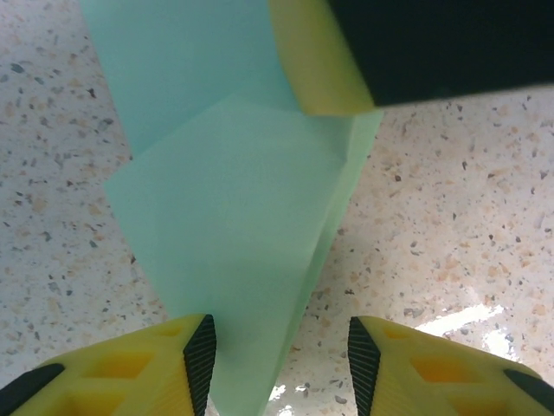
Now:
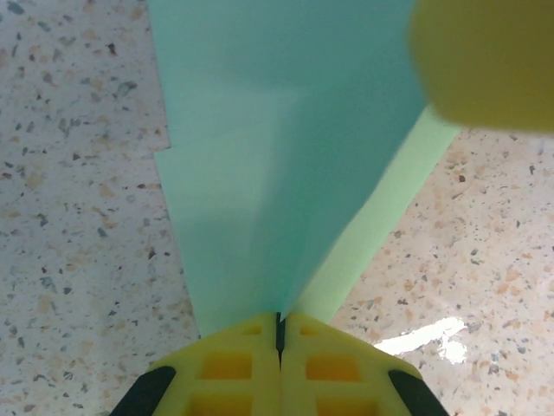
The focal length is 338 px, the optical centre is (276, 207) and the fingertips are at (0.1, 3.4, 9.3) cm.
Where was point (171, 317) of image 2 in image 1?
[152, 311]
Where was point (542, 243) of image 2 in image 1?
[478, 232]
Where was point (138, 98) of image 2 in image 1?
[114, 131]
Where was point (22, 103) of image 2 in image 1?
[27, 144]
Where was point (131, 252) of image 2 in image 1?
[117, 259]
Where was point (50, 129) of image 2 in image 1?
[49, 163]
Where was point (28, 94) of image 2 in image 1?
[30, 136]
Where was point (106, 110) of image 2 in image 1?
[91, 143]
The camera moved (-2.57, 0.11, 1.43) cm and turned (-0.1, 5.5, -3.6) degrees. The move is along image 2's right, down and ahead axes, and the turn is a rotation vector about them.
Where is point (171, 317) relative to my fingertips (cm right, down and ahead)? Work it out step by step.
Same point in image 1: (152, 311)
Lens distortion: small
Without the rotation = (152, 311) rotated by (0.1, -5.5, 3.6) degrees = (107, 305)
Disparity in x = 107 - 171 = -64 px
Pixels from centre = 107 - 276 = -169 px
Depth = (focal length × move right - pixels from centre × move ahead) / disparity = (338 × (-2.57) - (-169) × 1.43) / (-64) = (-868.66 - (-241.67)) / (-64) = -626.99 / (-64) = 9.8 cm
Right of the camera = (x - centre x) × depth / focal length = (171 - 276) × 9.8 / 338 = -3.0 cm
Down from the camera = (y - centre y) × depth / focal length = (317 - 207) × 9.8 / 338 = 3.2 cm
Offset = (right, down, depth) - fingertips = (-3.0, 3.2, 9.8) - (0.1, 3.4, 9.3) = (-3.1, -0.2, 0.5) cm
Would closing now pinch that exact spot? maybe
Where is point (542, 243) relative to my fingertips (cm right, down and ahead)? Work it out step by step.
Same point in image 1: (478, 232)
Lens distortion: small
Without the rotation = (478, 232) rotated by (0.1, -5.5, 3.6) degrees = (434, 241)
Disparity in x = 434 - 542 = -108 px
Pixels from centre = 434 - 276 = 158 px
Depth = (focal length × move right - pixels from centre × move ahead) / disparity = (338 × (-2.57) - 158 × 1.43) / (-108) = (-868.66 - 225.94) / (-108) = -1094.6 / (-108) = 10.1 cm
Right of the camera = (x - centre x) × depth / focal length = (542 - 276) × 10.1 / 338 = 7.9 cm
Down from the camera = (y - centre y) × depth / focal length = (243 - 207) × 10.1 / 338 = 1.1 cm
Offset = (right, down, depth) - fingertips = (7.9, 1.1, 10.1) - (0.1, 3.4, 9.3) = (7.8, -2.3, 0.8) cm
Would closing now pinch that exact spot? no
